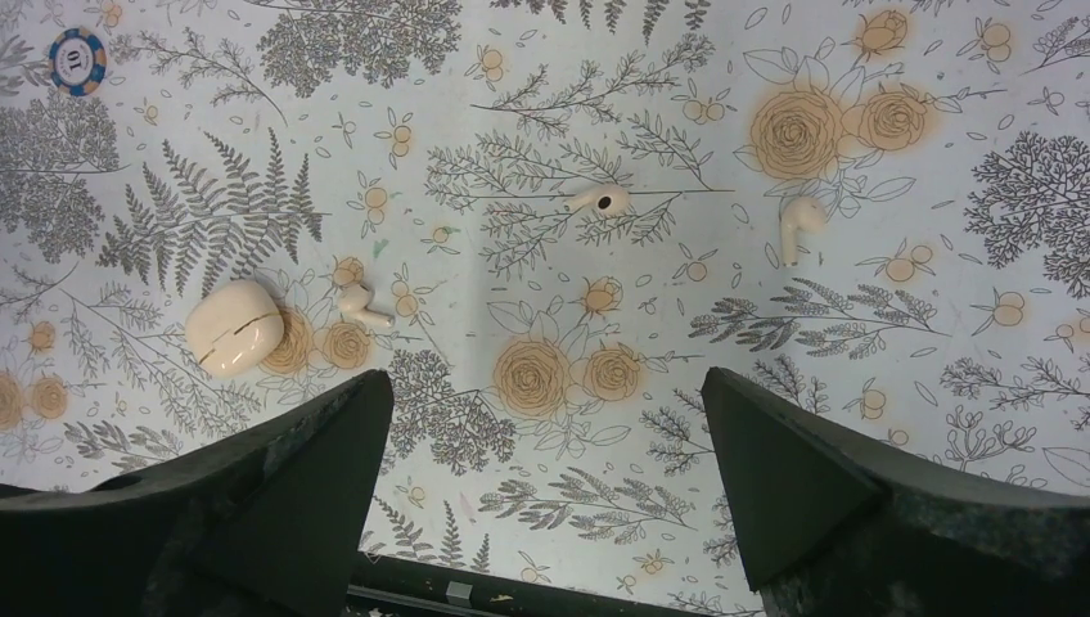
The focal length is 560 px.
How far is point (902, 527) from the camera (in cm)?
6.6
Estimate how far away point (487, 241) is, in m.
0.288
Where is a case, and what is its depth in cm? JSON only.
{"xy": [234, 327], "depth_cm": 29.8}
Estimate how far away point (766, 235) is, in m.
0.260
